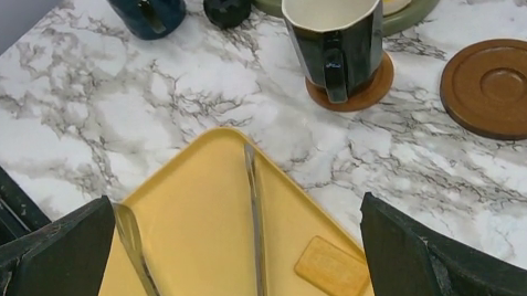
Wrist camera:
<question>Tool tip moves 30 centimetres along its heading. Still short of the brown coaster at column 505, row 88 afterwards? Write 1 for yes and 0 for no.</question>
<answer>0</answer>
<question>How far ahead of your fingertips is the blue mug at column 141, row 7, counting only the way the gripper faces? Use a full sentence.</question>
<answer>Along the gripper's pointing direction, the blue mug at column 141, row 7 lies ahead of the fingertips by 37.7 centimetres.</answer>
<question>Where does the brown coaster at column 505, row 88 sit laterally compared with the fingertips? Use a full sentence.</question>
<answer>Relative to the jaws, the side-to-side position of the brown coaster at column 505, row 88 is 24.0 centimetres right.</answer>
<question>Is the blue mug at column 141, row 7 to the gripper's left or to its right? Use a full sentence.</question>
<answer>To center on the blue mug at column 141, row 7, the arm must translate left.</answer>
